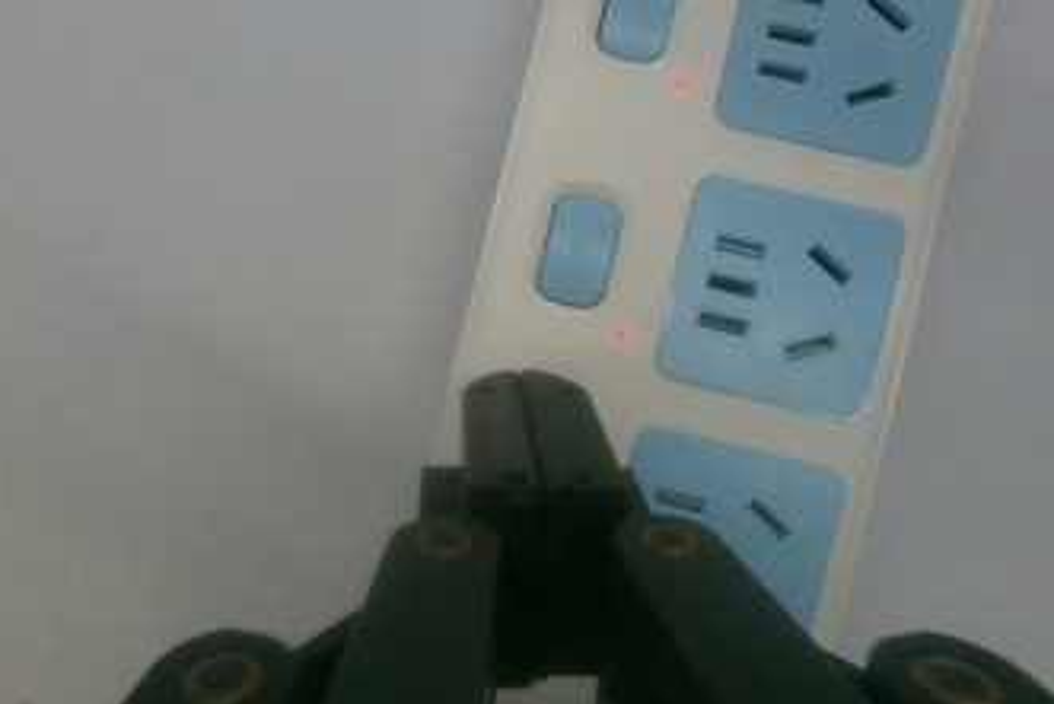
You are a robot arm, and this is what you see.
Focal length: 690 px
**If you were aiming the camera, would you swing it right or left to put the power strip dead centre?**
right

**Does hugging the right side of the frame give more or less clearance from the power strip than hugging the left side?**
less

